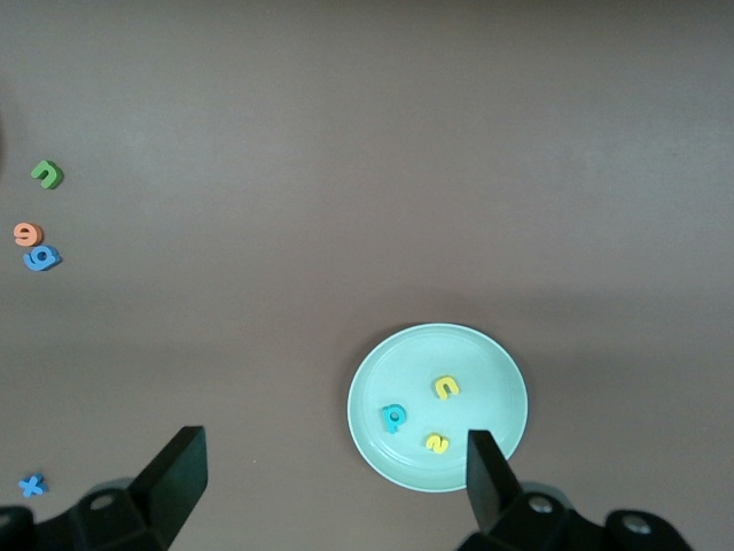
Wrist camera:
[request] distance camera the point at (576, 458)
In cm, please. Number only.
[reply] 51.8
[request] The point at (268, 47) — depth? In cm, please. Number only.
[reply] 45.6
[request] distance from camera to the point at (510, 344)? In cm, please. Number only.
[reply] 49.9
[request] Camera-to-point at (547, 133) range? In cm, please. Number only.
[reply] 46.4
[request] does the camera sit more than 30 centimetres from the point at (21, 157)
[reply] Yep.
[request] Distance between the point at (90, 396) and the point at (270, 208) please
In cm, please. Number only.
[reply] 31.2
[request] please estimate depth for the point at (90, 396)
In cm, please. Number only.
[reply] 52.0
[request] Kindly provide the distance between the point at (547, 133) and the point at (510, 344). In cm, please. Number only.
[reply] 23.1
